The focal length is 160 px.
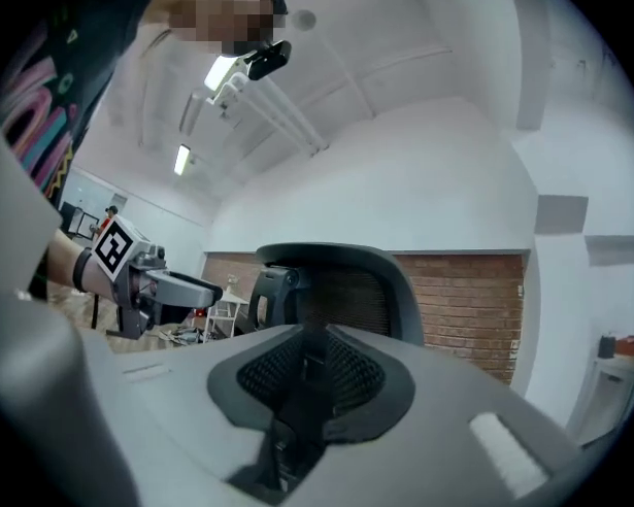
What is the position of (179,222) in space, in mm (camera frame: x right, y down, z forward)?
(-3657, -818, 3311)

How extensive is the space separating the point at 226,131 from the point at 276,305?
2895mm

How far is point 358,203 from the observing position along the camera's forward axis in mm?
1230

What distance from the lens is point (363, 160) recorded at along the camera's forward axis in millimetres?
1326

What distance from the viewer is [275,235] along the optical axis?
5.894 ft

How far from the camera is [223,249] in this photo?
277.6 centimetres

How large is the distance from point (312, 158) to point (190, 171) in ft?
10.70

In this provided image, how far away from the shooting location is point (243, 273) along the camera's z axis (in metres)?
2.28

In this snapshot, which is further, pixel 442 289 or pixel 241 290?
pixel 241 290

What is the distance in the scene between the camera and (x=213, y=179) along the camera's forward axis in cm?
313.2

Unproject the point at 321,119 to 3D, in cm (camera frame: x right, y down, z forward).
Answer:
(5.9, -168.6, 158.6)

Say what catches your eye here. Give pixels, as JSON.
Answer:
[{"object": "chair", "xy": [344, 281]}]

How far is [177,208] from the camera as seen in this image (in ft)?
10.61

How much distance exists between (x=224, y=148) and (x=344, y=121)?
6.890 ft

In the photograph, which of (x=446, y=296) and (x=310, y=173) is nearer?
(x=446, y=296)

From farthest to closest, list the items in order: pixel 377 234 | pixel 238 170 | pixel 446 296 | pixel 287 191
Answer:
1. pixel 238 170
2. pixel 287 191
3. pixel 377 234
4. pixel 446 296

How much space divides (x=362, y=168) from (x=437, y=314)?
1.31 meters

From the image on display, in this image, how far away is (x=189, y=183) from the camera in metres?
3.38
